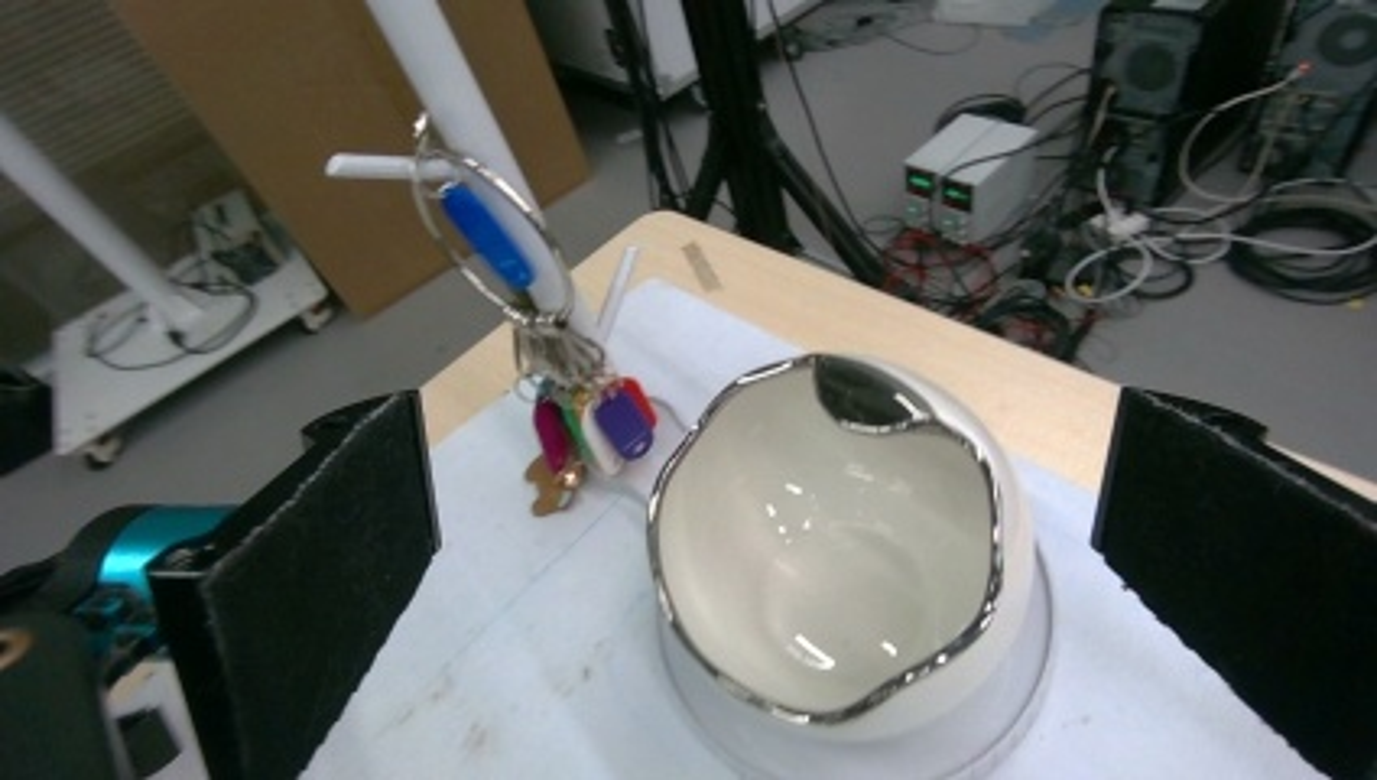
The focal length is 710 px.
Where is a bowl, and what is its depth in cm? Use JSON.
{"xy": [842, 563], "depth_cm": 30.3}
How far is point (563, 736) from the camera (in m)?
0.30
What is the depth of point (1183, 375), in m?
1.09
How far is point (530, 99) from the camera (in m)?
1.73
